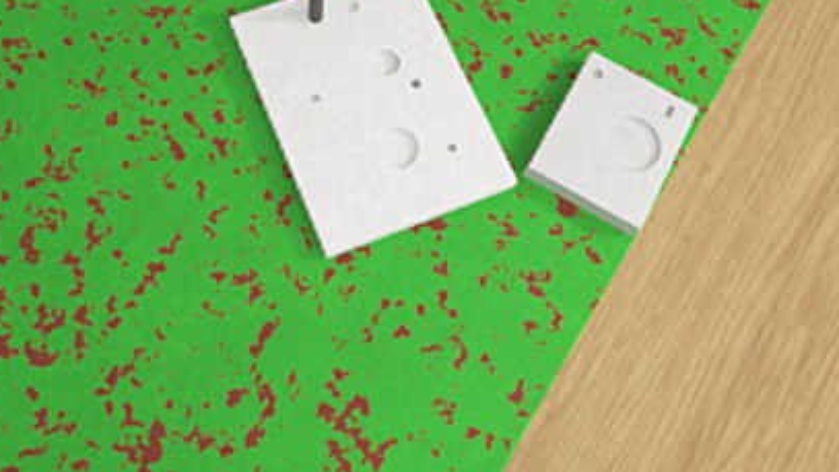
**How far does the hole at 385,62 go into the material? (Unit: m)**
0.005 m

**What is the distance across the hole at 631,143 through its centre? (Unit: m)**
0.040 m

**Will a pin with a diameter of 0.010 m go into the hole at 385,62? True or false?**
true

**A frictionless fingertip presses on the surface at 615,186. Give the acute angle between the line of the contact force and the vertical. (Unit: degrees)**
0 deg

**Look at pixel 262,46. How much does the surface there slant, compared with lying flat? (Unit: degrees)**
0 deg

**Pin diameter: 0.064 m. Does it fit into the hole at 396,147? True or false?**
false

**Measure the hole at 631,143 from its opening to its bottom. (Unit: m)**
0.003 m

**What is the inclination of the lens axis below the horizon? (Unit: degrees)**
72 deg

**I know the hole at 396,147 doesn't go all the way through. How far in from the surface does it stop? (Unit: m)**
0.004 m

